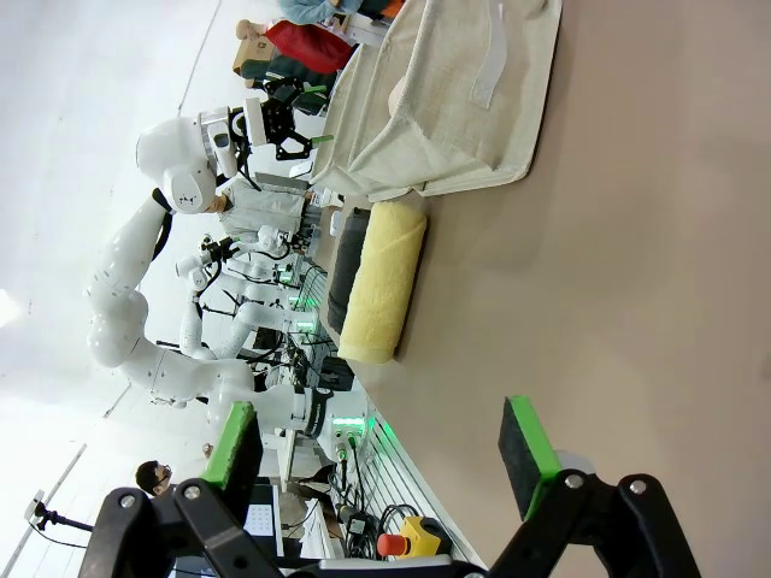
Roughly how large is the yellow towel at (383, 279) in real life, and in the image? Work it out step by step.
Physical size ~ 20.9 cm
Opposite edges: (364, 361), (402, 204)
Size in pixels = sqrt((402 - 364)**2 + (361 - 204)**2) = 162 px
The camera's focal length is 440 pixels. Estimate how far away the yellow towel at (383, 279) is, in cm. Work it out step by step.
Depth = focal length * physical size / size in pixels = 440 * 20.9 / 162 = 56.8 cm
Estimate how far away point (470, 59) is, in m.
0.33
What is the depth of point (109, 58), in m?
3.48
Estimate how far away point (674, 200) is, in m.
0.22
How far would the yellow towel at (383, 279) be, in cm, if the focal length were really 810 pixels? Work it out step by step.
Depth = focal length * physical size / size in pixels = 810 * 20.9 / 162 = 104.5 cm
